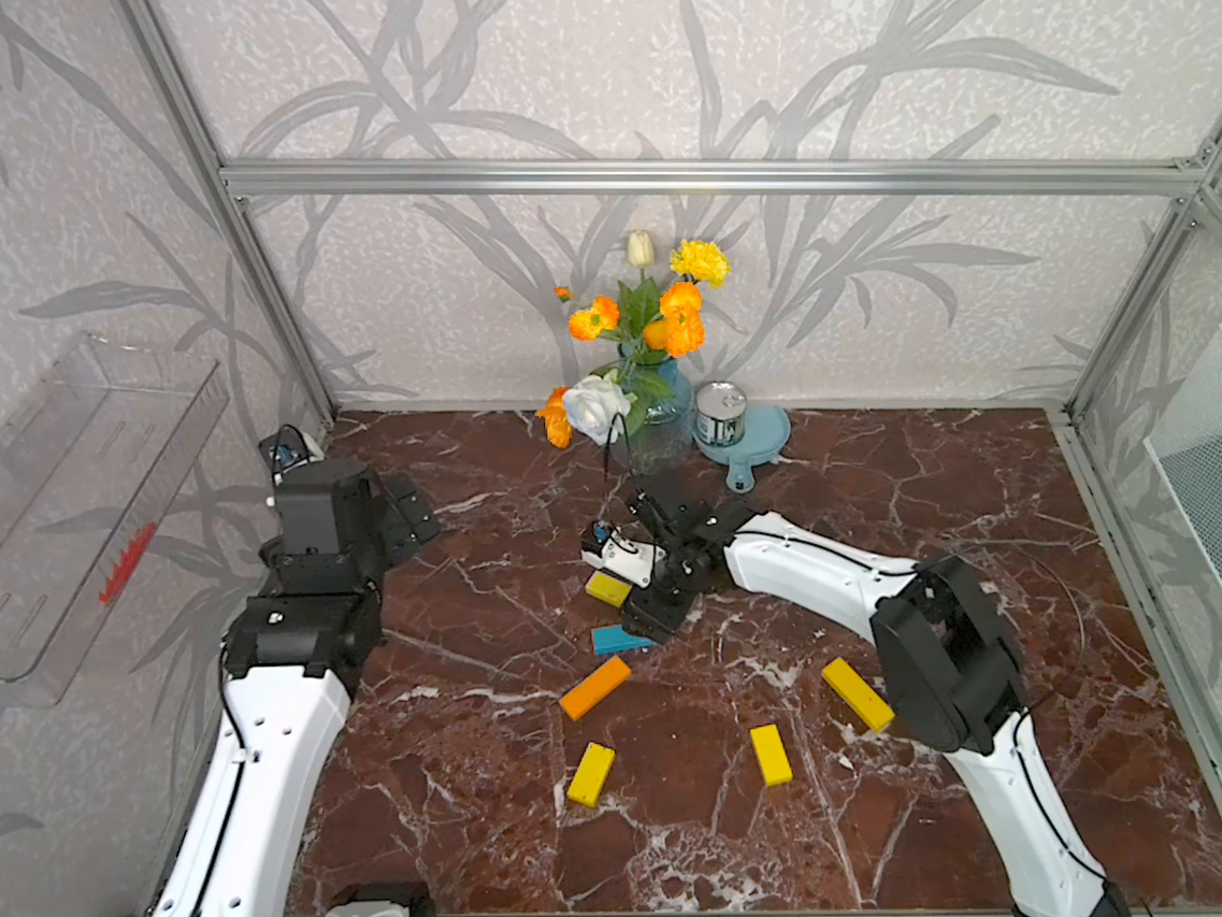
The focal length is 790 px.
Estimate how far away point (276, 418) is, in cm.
114.3
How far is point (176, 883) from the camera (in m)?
0.415
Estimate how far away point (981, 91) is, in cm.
90.9
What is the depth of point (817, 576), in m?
0.652
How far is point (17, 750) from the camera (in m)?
0.699
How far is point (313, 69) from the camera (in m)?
0.879
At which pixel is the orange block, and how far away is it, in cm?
(589, 692), 93.1 cm
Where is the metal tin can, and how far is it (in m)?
(721, 403), 1.162 m
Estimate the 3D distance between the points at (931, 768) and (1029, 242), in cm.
69.4
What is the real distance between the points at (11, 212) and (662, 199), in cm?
66.1
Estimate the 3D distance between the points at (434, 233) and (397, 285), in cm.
10.4
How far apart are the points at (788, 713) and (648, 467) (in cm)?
40.1
